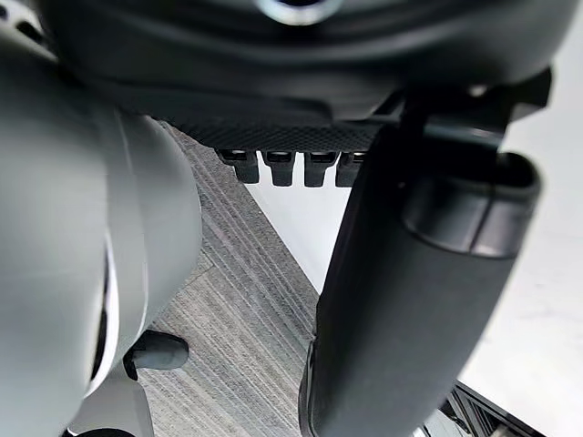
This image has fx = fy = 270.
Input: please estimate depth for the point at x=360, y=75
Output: 0.046 m
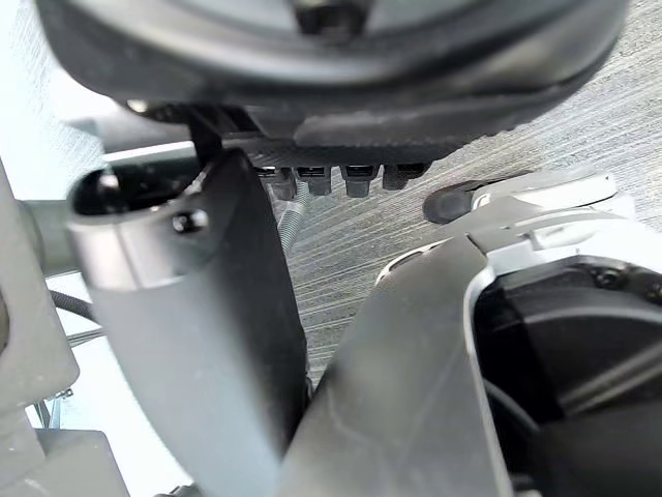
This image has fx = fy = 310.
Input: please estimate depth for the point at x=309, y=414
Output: 0.064 m
